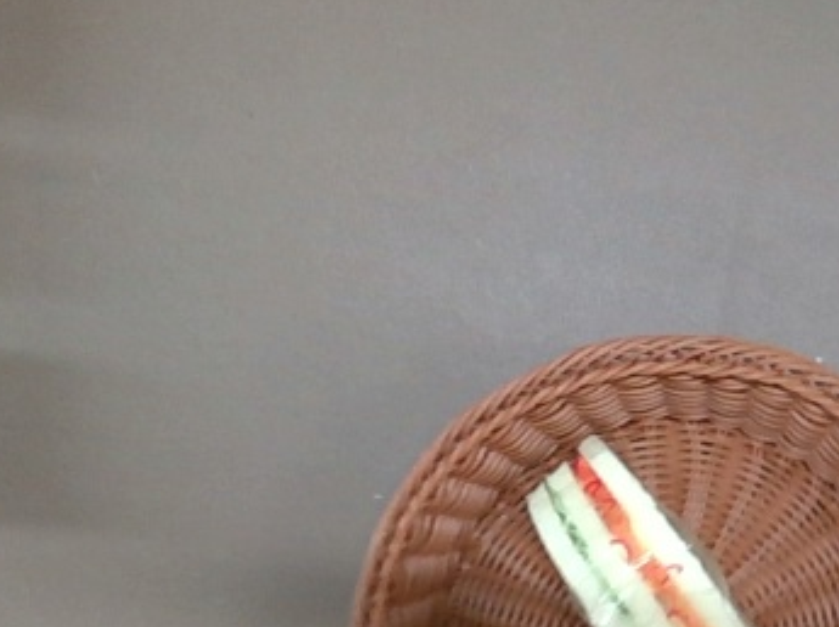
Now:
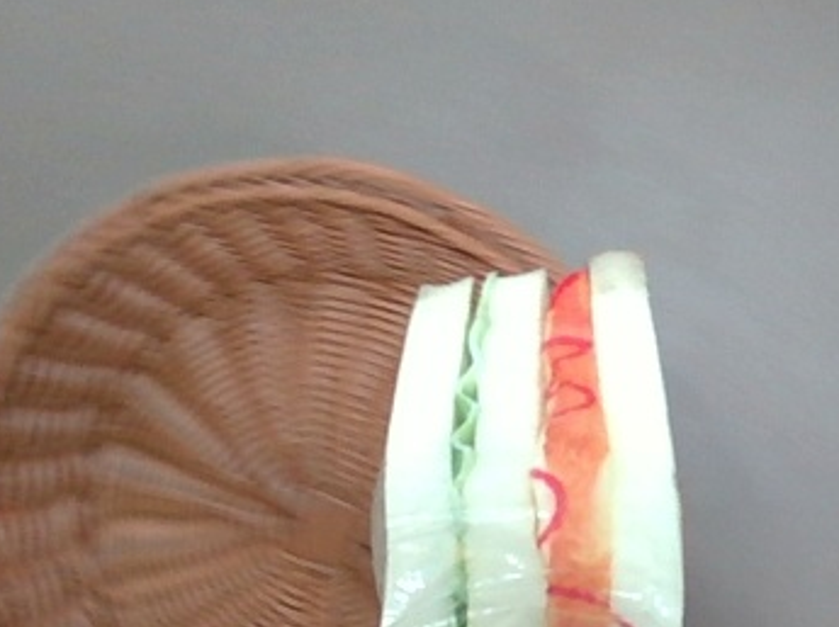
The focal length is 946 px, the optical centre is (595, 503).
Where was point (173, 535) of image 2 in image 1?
out of view
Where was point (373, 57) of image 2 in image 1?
[540, 250]
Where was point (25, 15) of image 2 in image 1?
[250, 339]
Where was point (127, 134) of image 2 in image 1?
[366, 397]
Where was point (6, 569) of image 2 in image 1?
out of view
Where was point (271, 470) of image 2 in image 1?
hidden
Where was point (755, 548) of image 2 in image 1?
out of view
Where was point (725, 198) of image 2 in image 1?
out of view
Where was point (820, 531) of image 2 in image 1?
out of view
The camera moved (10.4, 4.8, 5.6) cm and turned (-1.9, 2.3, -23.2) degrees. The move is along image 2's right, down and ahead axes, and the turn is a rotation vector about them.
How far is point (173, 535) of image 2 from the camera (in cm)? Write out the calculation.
Match in image 1: out of view, so can't triangulate
Depth by eye ~ 41.1 cm
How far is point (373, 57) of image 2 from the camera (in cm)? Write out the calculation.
Match in image 1: (540, 250)
Lens distortion: small
With the camera's turn undone = (540, 250) rotated by (1.9, -2.3, 23.2) degrees = (614, 208)
Parallax in x = 614 - 373 = 241 px
Pixels from centre = 614 - 595 = 19 px
Depth = (focal length * move right - pixels from centre * move ahead) / parallax = (946 * 10.4 - 19 * 5.6) / 241 = (9838.4 - 106.4) / 241 = 9732 / 241 = 40.4 cm
